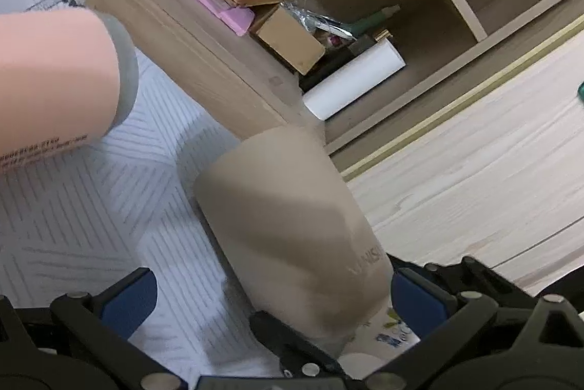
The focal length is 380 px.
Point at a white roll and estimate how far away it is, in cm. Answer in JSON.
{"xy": [381, 61], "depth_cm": 57.3}
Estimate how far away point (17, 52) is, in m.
0.10
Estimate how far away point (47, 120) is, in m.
0.12
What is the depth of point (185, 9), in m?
0.51
